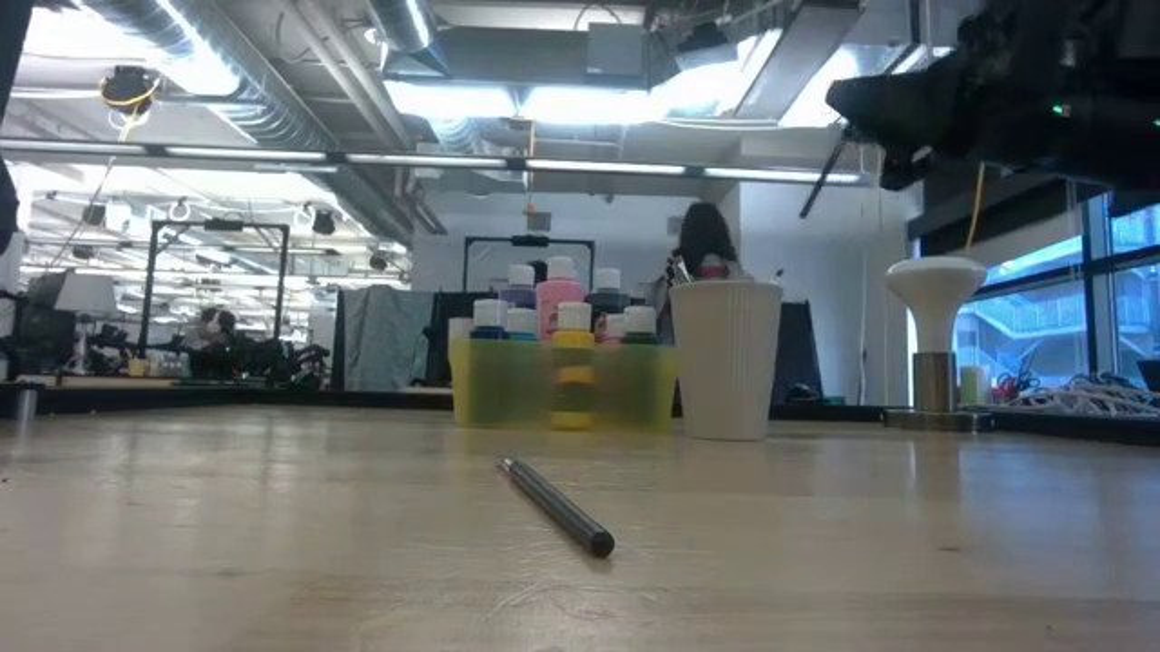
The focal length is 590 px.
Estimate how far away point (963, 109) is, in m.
0.370
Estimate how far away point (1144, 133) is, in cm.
36.3
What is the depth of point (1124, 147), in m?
0.368
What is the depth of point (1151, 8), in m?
0.371
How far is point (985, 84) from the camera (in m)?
0.356
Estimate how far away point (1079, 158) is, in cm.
37.8
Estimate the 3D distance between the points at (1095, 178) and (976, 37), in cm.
12.5
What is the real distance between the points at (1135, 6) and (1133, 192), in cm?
11.7
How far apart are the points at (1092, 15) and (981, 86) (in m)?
0.125
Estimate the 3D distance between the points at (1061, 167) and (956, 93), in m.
0.091
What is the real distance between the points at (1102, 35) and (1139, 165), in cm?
9.1
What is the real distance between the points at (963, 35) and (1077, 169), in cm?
12.5
